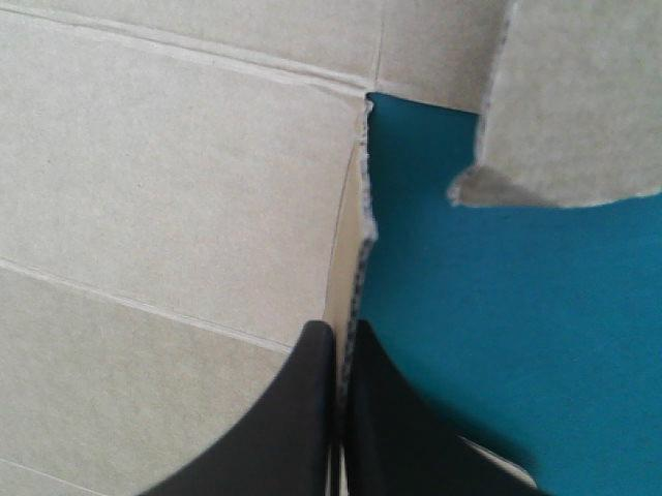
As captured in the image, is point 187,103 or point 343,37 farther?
point 187,103

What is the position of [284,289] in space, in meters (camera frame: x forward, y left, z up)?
(0.188, 0.017, -0.024)

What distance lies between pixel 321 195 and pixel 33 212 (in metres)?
0.12

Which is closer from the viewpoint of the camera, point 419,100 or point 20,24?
point 419,100

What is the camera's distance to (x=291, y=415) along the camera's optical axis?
7.9 cm

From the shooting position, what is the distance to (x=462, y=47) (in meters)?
0.13

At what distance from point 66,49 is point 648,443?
0.23 m

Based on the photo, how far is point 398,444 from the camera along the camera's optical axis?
7.1 cm

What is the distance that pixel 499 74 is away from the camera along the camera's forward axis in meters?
0.13

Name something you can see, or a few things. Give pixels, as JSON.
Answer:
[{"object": "held wall", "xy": [349, 253]}]

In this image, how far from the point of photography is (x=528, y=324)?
0.548 ft

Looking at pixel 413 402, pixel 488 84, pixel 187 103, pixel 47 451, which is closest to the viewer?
pixel 413 402

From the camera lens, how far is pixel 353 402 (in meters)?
0.09

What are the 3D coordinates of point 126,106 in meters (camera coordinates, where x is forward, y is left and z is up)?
(0.172, 0.068, 0.039)

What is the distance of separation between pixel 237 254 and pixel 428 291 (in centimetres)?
7.0

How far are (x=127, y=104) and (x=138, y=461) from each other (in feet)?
0.64

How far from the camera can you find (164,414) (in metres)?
0.24

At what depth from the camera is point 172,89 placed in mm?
165
